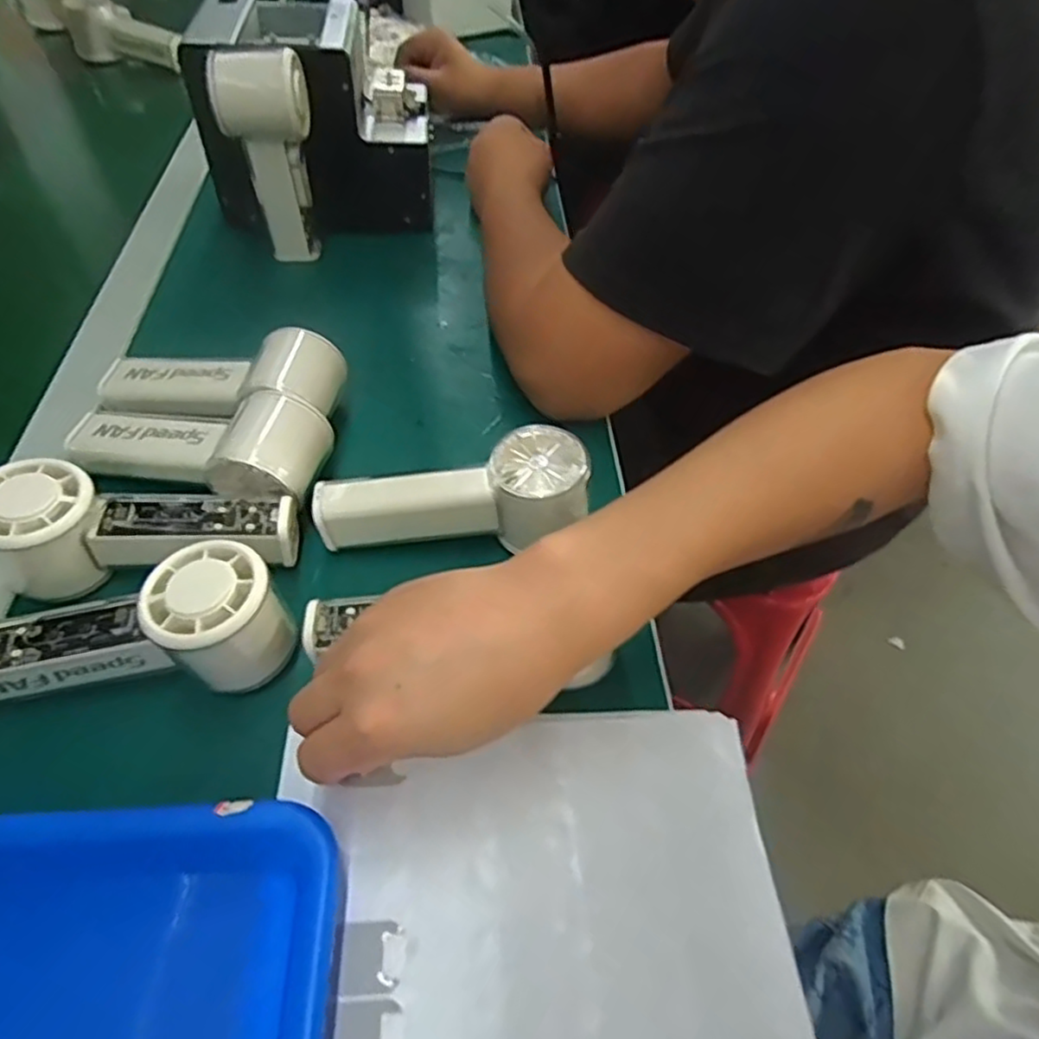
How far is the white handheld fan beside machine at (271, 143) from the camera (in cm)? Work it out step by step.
Edges: (260, 49), (278, 260)
Physical size ≈ 16.6 cm
Size in the image = √((278 − 260)² + (260 − 49)²) = 212 px
Focal length ≈ 690 px
Depth = focal length × physical size ÷ size in the image = 690 × 16.6 ÷ 212 = 54.0 cm
